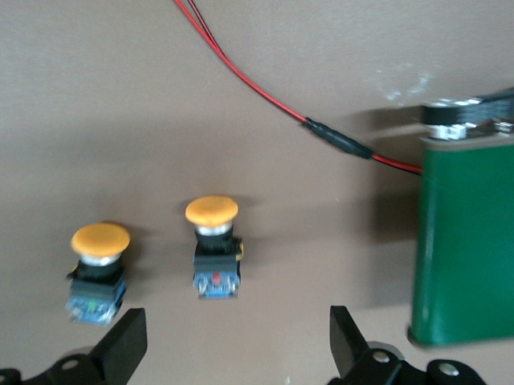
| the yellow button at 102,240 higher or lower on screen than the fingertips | higher |
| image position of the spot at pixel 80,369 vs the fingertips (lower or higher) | lower |
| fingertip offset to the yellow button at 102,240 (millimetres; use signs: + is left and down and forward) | [108, -23, 71] |
